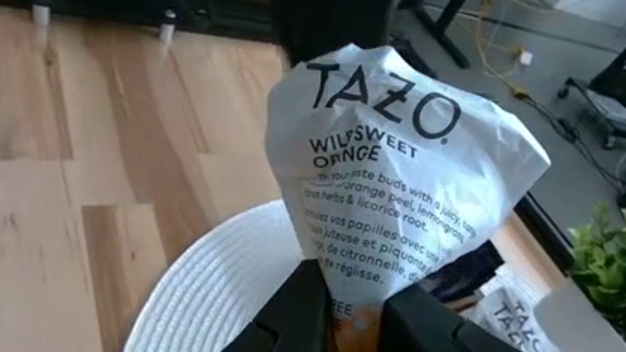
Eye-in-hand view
nearer item, the white-orange tea sachet at [391, 195] vs the point at [583, 71] = the white-orange tea sachet at [391, 195]
the point at [315, 11] depth beyond the point at [295, 137] = 2.8cm
distance camera to the point at [120, 99] = 38.6cm
the point at [369, 193] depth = 8.9cm
farther from lens, the point at [68, 202] or the point at [423, 38] = the point at [423, 38]
